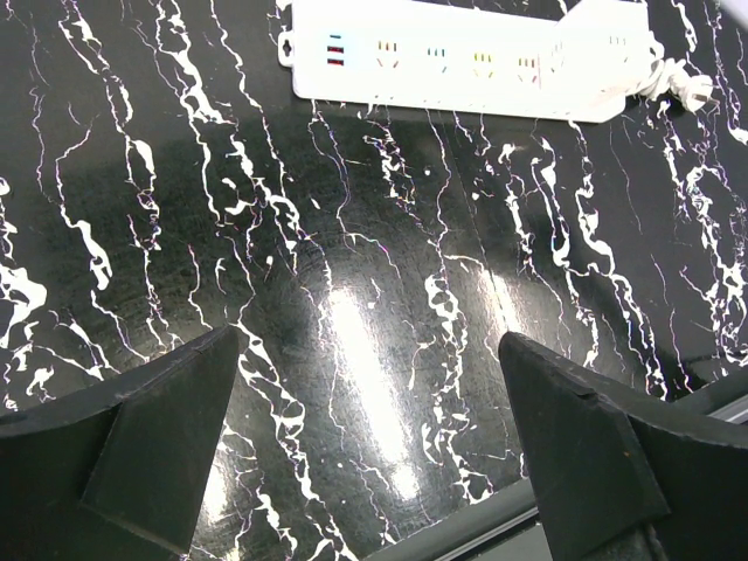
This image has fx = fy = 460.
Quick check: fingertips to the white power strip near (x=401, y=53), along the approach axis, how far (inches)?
11.7 inches
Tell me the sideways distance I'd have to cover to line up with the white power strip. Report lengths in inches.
right: 0.8 inches
